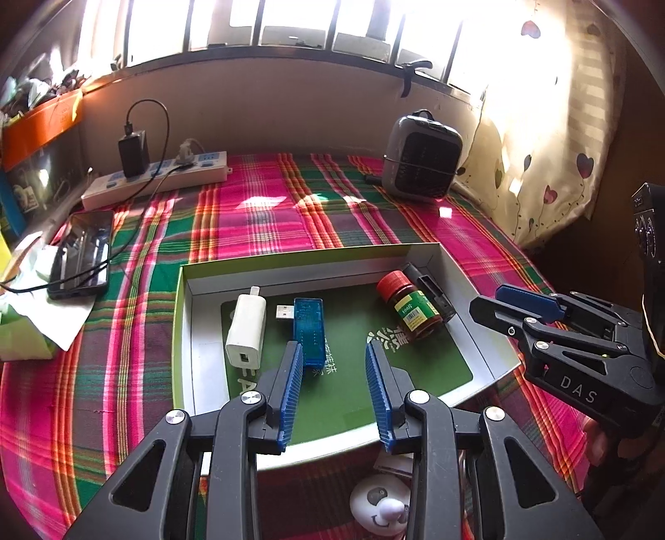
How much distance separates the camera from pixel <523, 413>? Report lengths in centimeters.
16.4 cm

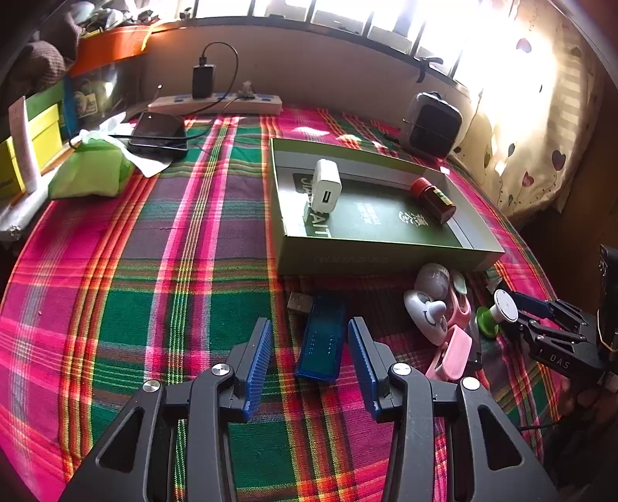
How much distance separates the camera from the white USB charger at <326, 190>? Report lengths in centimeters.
19.2 cm

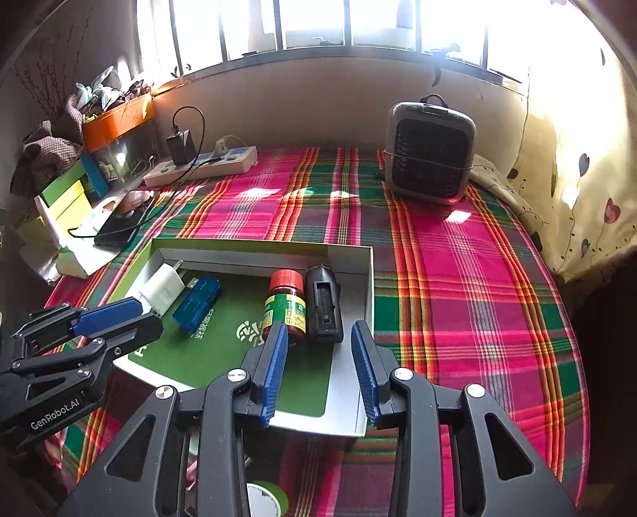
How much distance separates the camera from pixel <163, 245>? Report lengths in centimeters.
24.3 cm

